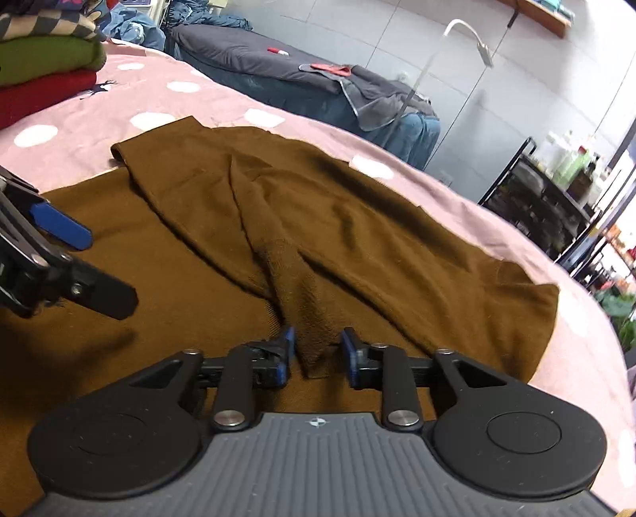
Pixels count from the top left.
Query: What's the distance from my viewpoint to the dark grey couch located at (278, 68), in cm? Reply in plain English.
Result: The dark grey couch located at (278, 68) sits about 86.0 cm away.
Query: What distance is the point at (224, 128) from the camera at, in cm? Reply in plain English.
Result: Around 33.5 cm.
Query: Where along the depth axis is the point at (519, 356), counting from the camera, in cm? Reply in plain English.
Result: Approximately 19.1 cm.
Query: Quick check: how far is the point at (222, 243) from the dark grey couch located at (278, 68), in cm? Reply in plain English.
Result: It's about 91.1 cm.
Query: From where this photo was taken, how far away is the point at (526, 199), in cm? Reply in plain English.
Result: It's roughly 75.1 cm from the lens.
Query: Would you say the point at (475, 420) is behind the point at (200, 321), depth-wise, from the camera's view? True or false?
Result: false
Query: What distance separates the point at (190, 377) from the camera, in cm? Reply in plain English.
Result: About 7.1 cm from the camera.
